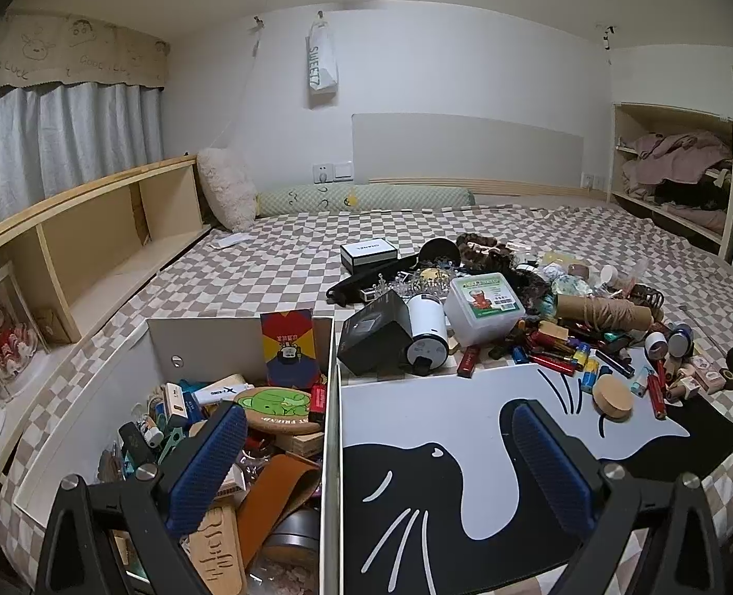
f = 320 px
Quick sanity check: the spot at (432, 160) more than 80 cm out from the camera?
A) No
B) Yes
B

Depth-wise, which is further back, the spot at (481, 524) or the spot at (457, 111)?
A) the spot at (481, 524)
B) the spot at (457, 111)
B

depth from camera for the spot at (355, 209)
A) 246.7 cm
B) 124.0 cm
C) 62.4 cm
B

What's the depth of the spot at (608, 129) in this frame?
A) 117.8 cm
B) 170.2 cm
A

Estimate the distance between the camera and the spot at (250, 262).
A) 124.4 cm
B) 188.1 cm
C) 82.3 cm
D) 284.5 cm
C

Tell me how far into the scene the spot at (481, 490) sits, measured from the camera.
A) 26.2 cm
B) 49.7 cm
A

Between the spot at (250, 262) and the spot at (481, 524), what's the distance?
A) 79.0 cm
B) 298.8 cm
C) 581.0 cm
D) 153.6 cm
A

